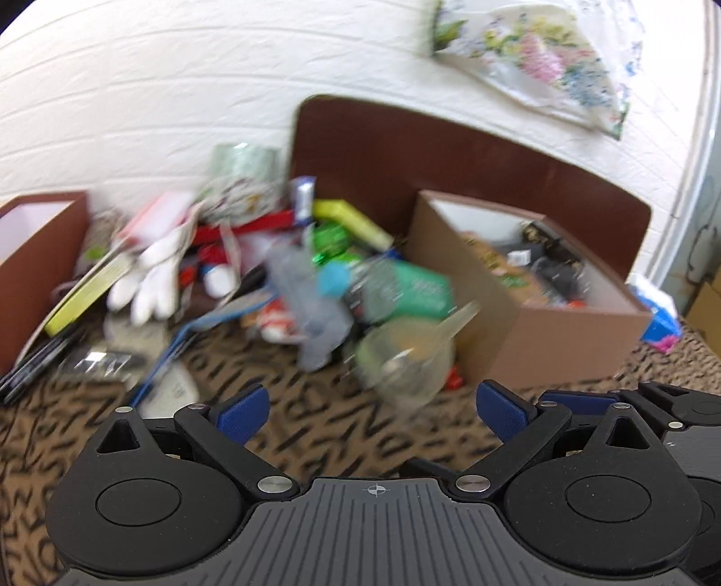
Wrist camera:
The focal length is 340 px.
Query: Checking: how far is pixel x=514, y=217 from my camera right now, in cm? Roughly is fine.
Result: 56 cm
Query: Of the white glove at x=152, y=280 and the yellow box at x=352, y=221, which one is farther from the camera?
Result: the yellow box
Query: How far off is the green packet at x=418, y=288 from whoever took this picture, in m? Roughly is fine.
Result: 0.34 m
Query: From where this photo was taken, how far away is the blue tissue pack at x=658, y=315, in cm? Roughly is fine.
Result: 48 cm
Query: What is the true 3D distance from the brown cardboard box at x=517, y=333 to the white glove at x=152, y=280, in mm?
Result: 380 mm
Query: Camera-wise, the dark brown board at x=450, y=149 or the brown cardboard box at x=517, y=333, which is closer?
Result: the brown cardboard box
